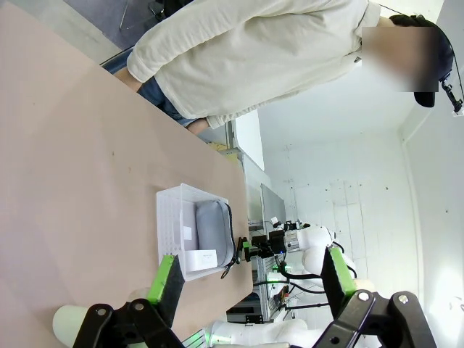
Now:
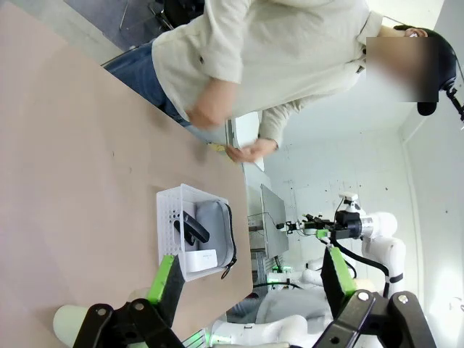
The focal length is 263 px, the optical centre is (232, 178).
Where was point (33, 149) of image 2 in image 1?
[33, 149]
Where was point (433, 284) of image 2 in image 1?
[433, 284]
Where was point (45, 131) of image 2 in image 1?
[44, 131]
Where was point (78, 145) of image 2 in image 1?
[78, 145]
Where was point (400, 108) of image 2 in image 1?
[400, 108]
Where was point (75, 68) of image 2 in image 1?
[75, 68]
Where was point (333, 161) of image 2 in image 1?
[333, 160]
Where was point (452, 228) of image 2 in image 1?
[452, 228]
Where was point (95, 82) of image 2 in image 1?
[94, 82]
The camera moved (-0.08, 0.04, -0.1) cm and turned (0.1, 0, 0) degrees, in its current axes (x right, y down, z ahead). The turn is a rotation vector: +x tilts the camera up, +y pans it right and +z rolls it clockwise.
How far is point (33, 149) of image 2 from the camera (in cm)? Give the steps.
Same point in image 1: (33, 149)
Lens distortion: too large to triangulate
Depth by eye ≈ 30.5 cm
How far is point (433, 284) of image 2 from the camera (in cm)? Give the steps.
Same point in image 1: (433, 284)
Lens distortion: too large to triangulate
Depth by eye ≈ 234.2 cm
